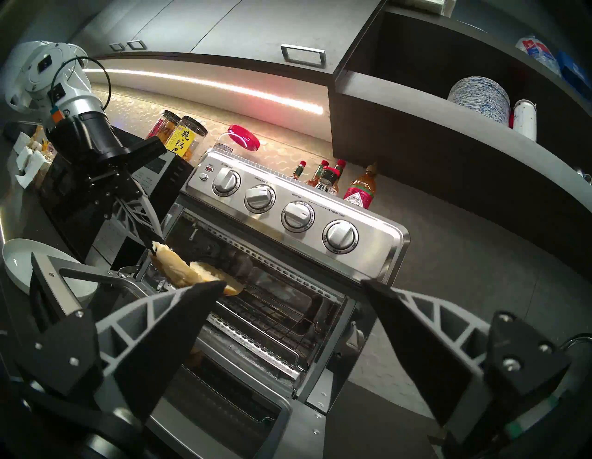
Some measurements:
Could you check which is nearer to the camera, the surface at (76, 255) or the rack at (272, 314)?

the rack at (272, 314)

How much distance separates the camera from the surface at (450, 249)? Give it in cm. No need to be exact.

64 cm

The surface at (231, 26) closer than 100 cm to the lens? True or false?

true

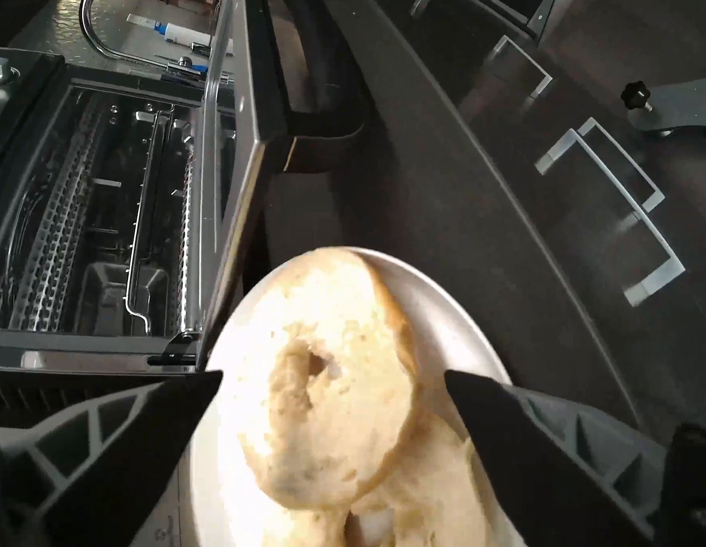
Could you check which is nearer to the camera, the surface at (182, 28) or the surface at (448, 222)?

the surface at (448, 222)

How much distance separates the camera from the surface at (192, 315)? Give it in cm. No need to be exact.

27 cm

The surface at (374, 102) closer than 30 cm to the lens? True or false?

true

